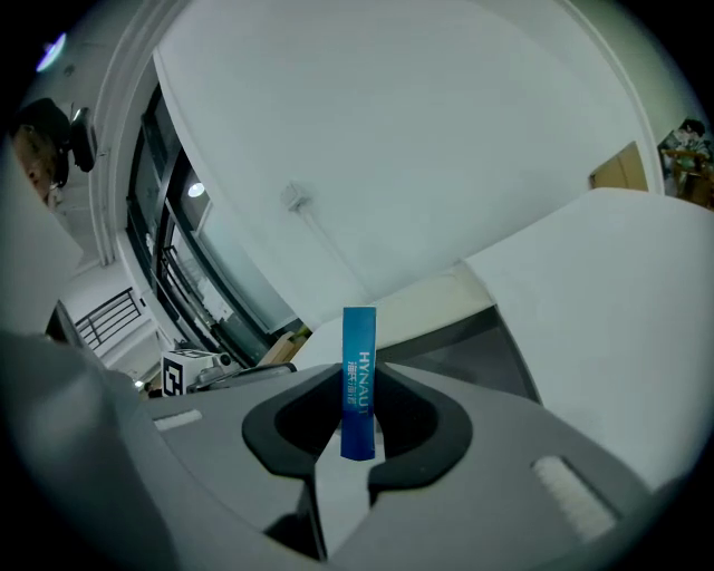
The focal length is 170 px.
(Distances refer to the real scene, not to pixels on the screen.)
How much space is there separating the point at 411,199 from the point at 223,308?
2.005 m

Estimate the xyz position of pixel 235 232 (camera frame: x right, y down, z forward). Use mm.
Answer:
(-598, -239, 693)

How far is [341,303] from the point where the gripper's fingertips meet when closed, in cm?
63.5

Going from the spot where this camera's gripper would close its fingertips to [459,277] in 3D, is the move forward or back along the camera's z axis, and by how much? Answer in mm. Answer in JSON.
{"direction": "forward", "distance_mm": 147}

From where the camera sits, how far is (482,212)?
1.535ft

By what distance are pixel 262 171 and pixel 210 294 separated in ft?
5.492

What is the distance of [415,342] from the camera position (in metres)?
0.236

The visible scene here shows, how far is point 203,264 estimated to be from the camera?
124.7 centimetres

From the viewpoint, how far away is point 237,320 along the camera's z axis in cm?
153.9

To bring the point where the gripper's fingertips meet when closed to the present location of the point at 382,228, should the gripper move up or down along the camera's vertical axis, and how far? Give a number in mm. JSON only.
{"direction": "up", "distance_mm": 241}

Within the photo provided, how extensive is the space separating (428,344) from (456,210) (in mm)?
468

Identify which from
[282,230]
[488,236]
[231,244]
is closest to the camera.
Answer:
[488,236]

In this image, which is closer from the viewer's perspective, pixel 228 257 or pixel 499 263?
pixel 499 263

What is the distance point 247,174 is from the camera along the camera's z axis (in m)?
0.576

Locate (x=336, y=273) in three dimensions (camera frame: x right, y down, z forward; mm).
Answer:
(-94, -33, 681)

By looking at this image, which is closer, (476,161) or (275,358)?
(476,161)

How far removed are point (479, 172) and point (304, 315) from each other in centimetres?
92.2

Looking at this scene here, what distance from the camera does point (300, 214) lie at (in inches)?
24.01

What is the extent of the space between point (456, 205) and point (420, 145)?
0.228 meters

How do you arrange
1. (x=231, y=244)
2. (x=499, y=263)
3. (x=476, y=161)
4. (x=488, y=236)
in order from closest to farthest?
1. (x=499, y=263)
2. (x=476, y=161)
3. (x=488, y=236)
4. (x=231, y=244)

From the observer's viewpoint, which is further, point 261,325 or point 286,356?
point 261,325

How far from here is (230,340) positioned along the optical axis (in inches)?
69.83

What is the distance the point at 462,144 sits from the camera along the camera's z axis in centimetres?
39.5

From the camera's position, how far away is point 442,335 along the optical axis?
21.8 cm

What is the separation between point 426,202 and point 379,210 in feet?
0.517

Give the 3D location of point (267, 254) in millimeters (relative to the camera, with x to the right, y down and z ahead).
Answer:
(-424, -125, 715)

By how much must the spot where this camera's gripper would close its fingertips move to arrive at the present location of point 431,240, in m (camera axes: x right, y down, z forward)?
(0.254, -0.197, 0.441)
